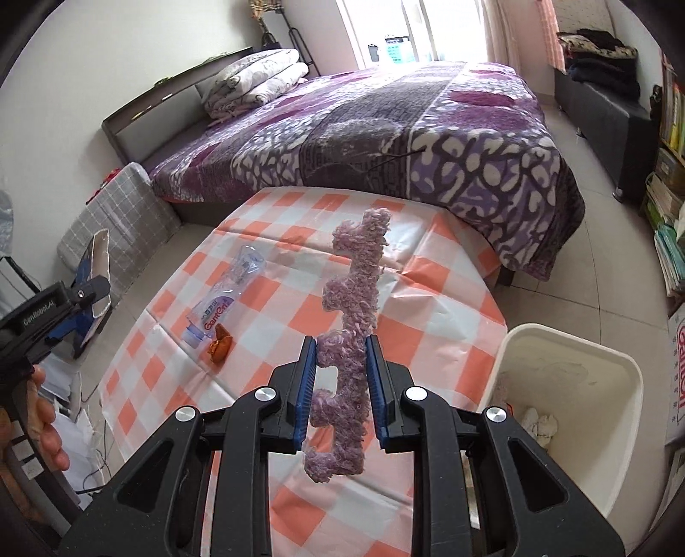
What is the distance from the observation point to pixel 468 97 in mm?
504

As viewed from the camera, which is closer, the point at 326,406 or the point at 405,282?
the point at 326,406

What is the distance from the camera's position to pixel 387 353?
279 mm

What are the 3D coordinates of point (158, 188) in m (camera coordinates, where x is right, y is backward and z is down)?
(-0.999, -1.112, -0.494)

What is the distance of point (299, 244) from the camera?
426 mm

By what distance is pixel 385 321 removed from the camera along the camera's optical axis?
29.9 centimetres

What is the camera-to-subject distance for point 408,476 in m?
0.189

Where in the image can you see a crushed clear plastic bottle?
(222,300)

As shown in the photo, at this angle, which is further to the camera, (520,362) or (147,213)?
(147,213)

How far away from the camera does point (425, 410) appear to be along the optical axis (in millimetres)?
67

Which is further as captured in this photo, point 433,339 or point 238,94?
point 238,94

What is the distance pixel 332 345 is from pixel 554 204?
1.471 feet

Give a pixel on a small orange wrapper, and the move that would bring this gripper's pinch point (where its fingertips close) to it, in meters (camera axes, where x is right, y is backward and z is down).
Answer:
[218,347], offset (-0.175, -0.203, 0.058)

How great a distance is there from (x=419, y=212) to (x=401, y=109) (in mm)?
307

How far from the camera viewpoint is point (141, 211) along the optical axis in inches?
43.49

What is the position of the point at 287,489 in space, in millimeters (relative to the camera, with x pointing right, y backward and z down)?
(-57, -206, 218)

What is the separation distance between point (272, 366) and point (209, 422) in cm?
25.6

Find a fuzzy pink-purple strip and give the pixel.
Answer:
[355, 307]

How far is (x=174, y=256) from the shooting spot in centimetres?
114.5

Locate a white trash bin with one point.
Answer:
(573,411)

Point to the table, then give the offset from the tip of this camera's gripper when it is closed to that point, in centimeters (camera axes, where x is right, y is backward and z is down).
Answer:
(428, 307), offset (10.0, -17.0, -0.4)

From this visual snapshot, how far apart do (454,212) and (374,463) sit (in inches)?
16.29
